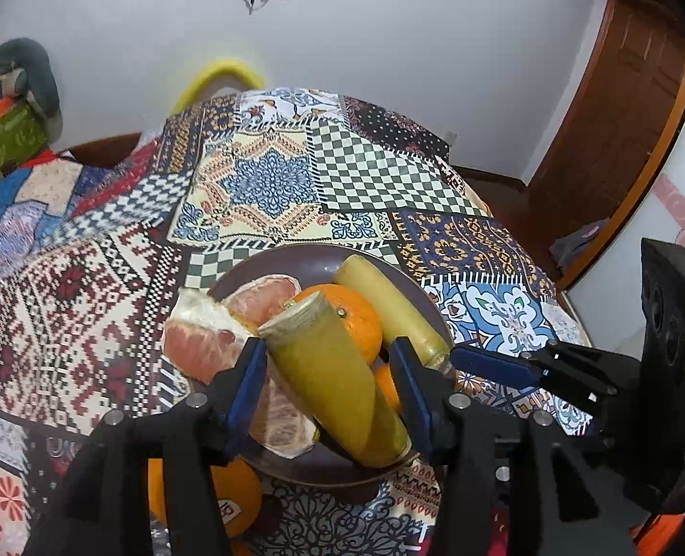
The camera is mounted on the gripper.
Q: What distance separates the surface at 204,54 from the camera?
(a) 862 mm
(b) 520 mm
A: (a) 862 mm
Q: between the surface at 330,483 and the surface at 504,205 which is further from camera
(a) the surface at 330,483
(b) the surface at 504,205
A: (b) the surface at 504,205
Q: Estimate the camera's range to the surface at 328,328.
(a) 60 mm
(b) 15 mm
(c) 30 mm
(d) 123 mm
A: (d) 123 mm
Q: What's the depth to the surface at 142,209?
(a) 282 mm
(b) 543 mm
(c) 1046 mm
A: (a) 282 mm
Q: Estimate the real-world distance between the surface at 495,256 and the surface at 330,483.
(a) 1158 mm
(b) 156 mm
(c) 594 mm
(d) 304 mm
A: (d) 304 mm
Q: Estimate the camera's range to the surface at 145,287.
(a) 197 mm
(b) 341 mm
A: (a) 197 mm
Q: Can you tell if the surface at 495,256 is more than 700 mm away from the camera?
(a) Yes
(b) No
A: (b) No
